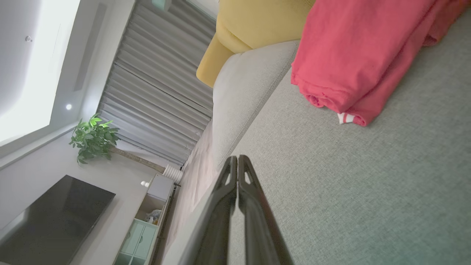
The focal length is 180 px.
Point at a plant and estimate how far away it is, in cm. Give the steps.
Pixel: (95, 137)
Opposite edges: (84, 163), (101, 123)
Size in the image = √((101 − 84)² + (163 − 123)²) = 43 px
True size ≈ 71.6 cm
Depth = focal length × true size / size in the image = 180 × 71.6 / 43 = 299.7 cm
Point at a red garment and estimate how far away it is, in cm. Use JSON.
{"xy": [365, 35], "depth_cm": 17.2}
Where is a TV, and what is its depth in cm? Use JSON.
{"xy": [43, 236], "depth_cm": 177.0}
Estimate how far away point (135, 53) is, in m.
3.213
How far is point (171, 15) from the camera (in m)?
3.026
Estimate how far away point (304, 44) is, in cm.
25.3
